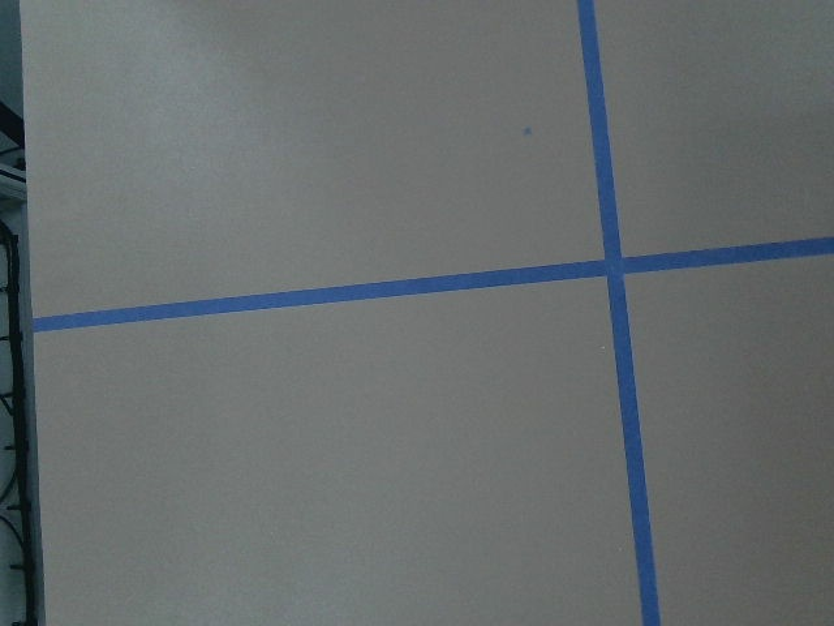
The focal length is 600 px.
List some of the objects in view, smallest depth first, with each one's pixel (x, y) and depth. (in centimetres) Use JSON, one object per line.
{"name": "blue tape", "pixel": [822, 245], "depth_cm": 35.4}
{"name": "blue tape", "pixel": [641, 526], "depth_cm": 36.0}
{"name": "blue tape", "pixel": [590, 269], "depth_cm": 37.2}

